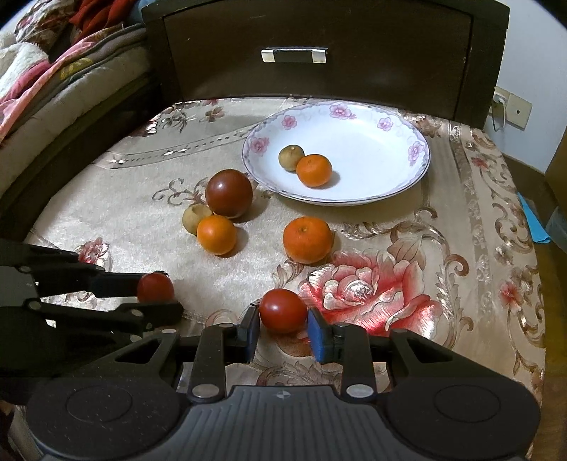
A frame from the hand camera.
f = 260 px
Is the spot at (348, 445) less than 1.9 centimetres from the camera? no
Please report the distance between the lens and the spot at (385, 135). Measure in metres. 0.254 metres
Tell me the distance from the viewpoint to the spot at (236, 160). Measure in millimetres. 281 millimetres
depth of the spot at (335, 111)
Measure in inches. 11.0 inches
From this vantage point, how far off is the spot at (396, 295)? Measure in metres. 0.166 metres
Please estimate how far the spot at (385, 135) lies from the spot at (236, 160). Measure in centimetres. 17.0 centimetres
